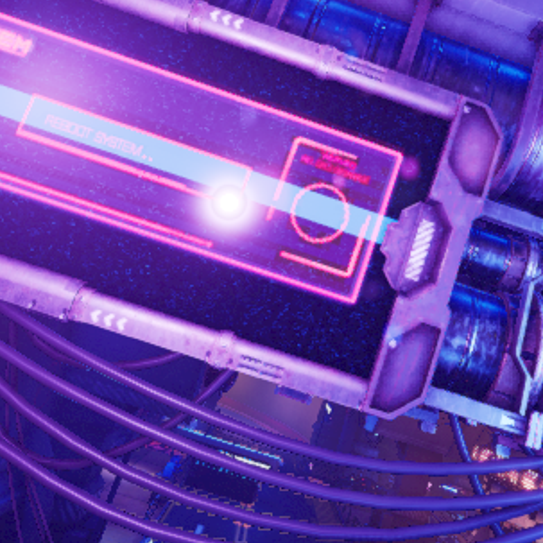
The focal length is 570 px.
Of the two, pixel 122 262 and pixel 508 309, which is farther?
pixel 508 309

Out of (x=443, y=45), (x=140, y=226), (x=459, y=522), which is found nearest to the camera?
(x=140, y=226)

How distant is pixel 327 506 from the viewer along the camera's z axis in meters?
54.2

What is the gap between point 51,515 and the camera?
23573 millimetres

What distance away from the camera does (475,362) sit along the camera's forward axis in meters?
6.39

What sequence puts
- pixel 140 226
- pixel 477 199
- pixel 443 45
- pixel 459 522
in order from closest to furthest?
pixel 477 199 → pixel 140 226 → pixel 443 45 → pixel 459 522

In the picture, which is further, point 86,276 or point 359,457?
point 359,457

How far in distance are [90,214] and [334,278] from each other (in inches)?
90.4

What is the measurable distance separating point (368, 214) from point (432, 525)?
3.63 metres

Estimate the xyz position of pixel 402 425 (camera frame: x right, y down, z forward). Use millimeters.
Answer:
(9713, 10905, 42919)

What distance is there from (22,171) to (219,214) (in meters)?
1.80

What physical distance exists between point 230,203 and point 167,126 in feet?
3.07

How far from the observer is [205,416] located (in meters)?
6.63

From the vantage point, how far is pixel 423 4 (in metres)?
5.87

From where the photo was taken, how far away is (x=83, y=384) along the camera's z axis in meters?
24.7

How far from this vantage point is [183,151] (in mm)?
5478

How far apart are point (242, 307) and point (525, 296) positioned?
317 centimetres

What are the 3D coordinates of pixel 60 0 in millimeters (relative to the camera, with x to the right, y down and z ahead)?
(-1979, -2582, 5490)

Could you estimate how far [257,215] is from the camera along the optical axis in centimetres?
546

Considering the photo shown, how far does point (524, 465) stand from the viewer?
6.51m

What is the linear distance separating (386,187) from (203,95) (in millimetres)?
1950

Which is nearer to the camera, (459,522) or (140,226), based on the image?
(140,226)

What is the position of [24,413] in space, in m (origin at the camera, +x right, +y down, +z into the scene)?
(-2.48, 1.38, 6.81)
